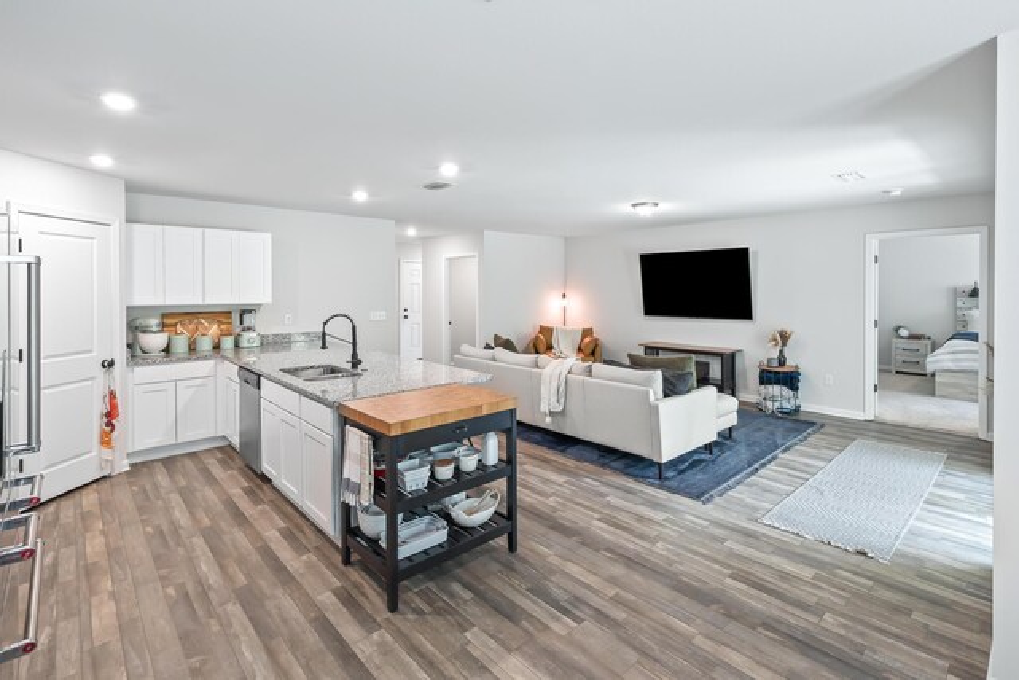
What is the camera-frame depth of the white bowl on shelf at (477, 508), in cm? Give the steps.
Opposite edges: (449, 515), (500, 495)
Real size parallel to the image plane ≈ 29.5 cm
Apparent size = sqrt((500 - 449)^2 + (515 - 495)^2) = 55 px
Focal length ≈ 530 px
Distance = focal length * real size / apparent size = 530 * 29.5 / 55 = 284.3 cm
